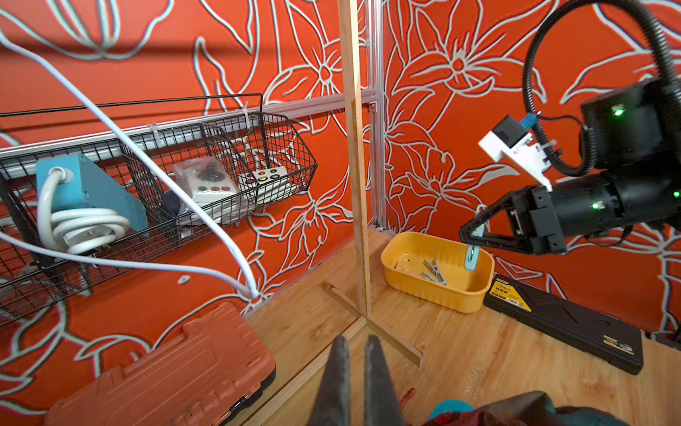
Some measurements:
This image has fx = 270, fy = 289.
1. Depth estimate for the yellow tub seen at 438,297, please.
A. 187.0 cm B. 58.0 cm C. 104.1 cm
B
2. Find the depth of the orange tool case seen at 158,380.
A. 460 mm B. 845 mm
A
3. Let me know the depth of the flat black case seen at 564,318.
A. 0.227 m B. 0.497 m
B
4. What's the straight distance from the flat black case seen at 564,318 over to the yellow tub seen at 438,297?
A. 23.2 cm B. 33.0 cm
A
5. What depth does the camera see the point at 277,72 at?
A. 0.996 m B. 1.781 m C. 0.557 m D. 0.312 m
C
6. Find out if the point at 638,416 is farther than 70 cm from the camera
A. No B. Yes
A
